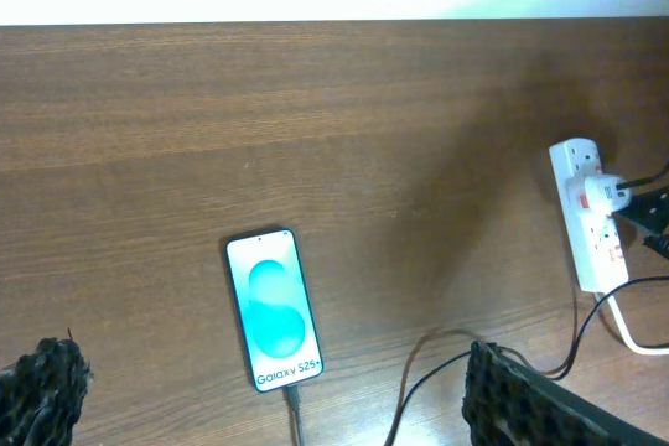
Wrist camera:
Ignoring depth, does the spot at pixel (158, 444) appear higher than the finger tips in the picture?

no

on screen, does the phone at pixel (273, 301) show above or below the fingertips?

above

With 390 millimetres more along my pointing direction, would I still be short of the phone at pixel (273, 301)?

no

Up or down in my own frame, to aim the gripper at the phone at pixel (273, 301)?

down

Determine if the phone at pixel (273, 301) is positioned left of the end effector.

yes

